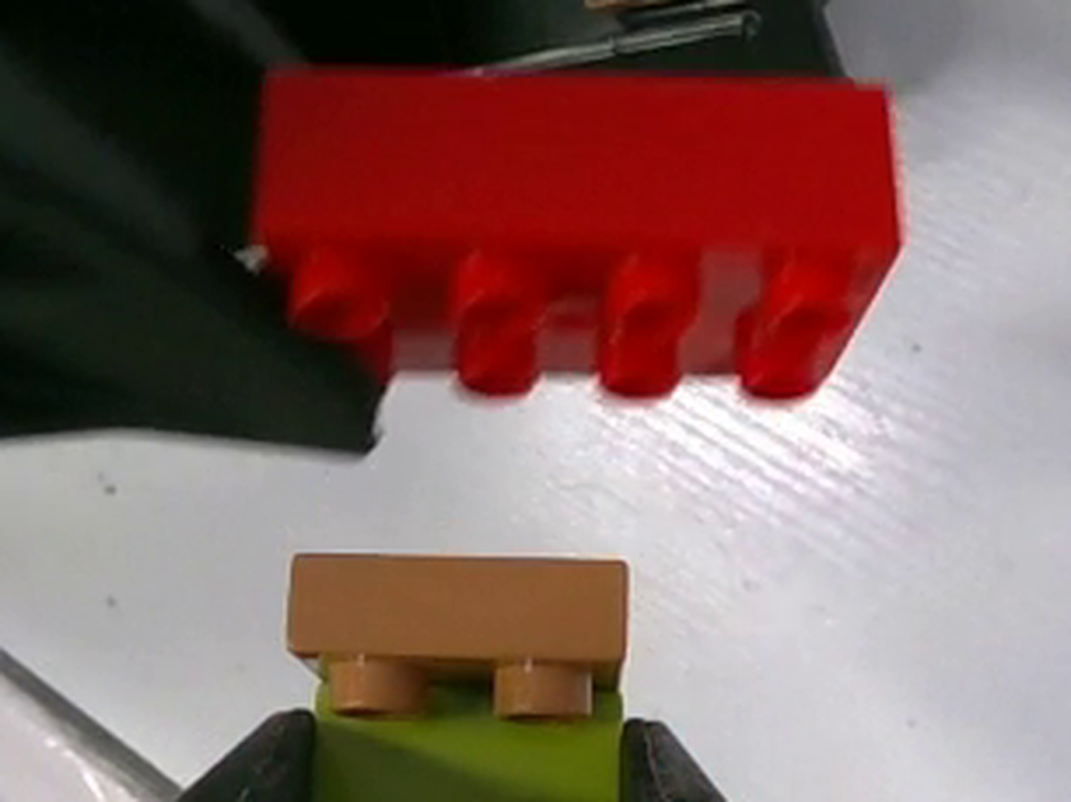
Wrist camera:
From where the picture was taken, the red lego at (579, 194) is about 13 centimeters away.
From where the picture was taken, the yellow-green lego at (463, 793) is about 13 centimeters away.
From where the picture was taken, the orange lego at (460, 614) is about 13 centimeters away.
